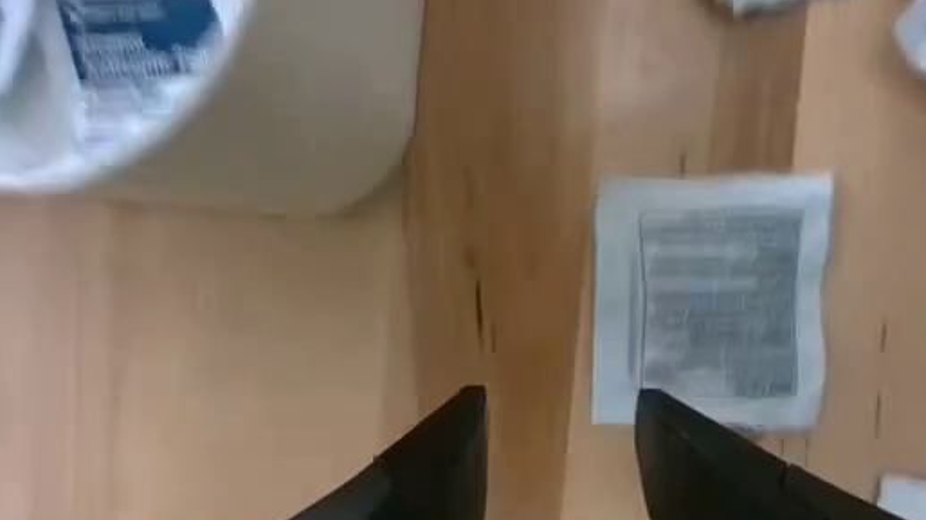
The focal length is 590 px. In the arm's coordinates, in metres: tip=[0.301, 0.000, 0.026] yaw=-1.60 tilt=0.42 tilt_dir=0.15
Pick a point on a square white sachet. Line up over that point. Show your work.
Square white sachet: pixel (712, 301)
Spot straight below the gripper: (573, 412)
Error right in the picture: about 0.030 m
Error up in the picture: about 0.024 m
Picture right, in the arm's axes = (cos(yaw), sin(yaw)) = (cos(-1.60), sin(-1.60)) = (-0.029, -1.000)
Picture up, in the arm's axes = (-sin(yaw), cos(yaw)) = (1.000, -0.029)
Move = error right * picture right + error up * picture up = 0.030 * (-0.029, -1.000) + 0.024 * (1.000, -0.029) = (0.023, -0.031) m
New position = tip + move = (0.301, 0.000) + (0.023, -0.031) = (0.324, -0.031) m
Length of the move = sqrt(0.023^2 + (-0.031)^2) = 0.039 m
Lined up already (within 0.02 m)? 0.039 >= 0.02, so no
